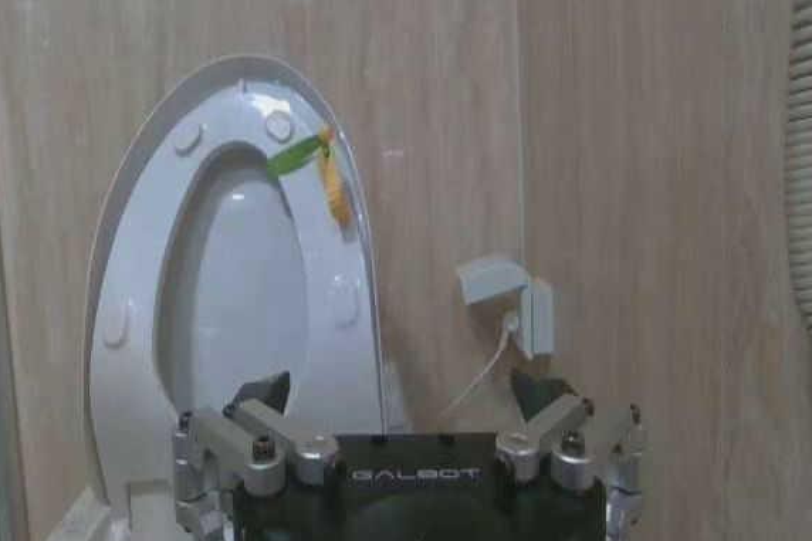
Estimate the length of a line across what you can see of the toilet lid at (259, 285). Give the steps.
True size ≈ 37.0 cm
Opposite edges: (87, 299), (372, 277)
Size in the image = √((372 - 87)² + (299 - 277)²) = 286 px
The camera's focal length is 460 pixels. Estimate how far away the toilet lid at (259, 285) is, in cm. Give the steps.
Distance = focal length · true size / size in the image = 460 · 37.0 / 286 = 59.5 cm
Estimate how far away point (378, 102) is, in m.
0.930
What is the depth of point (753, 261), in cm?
36.6
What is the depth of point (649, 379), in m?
0.515
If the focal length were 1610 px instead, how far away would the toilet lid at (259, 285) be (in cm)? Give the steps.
Distance = focal length · true size / size in the image = 1610 · 37.0 / 286 = 208.3 cm
